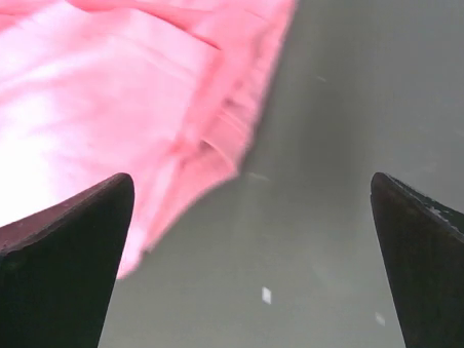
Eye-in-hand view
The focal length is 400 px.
Operator: How far is it, along the gripper's heading, from the fingertips to the cloth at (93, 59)? I need it in mm. No need to be exact. Don't use digits.
Robot: Eighty-six millimetres.
Operator: Does aligning the hand with the cloth involve moving right? Write 1 for yes and 0 for no.
Robot: 0
